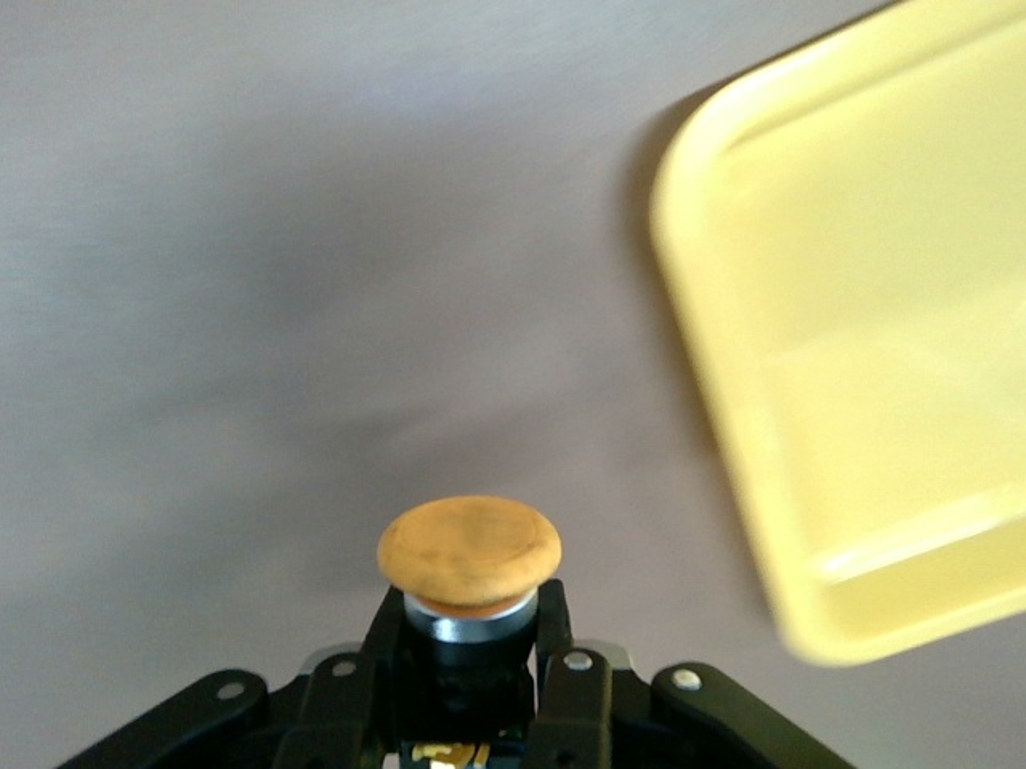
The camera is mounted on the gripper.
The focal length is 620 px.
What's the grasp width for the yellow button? around 3.8 cm
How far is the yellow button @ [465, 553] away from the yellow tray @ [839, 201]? around 18.7 cm
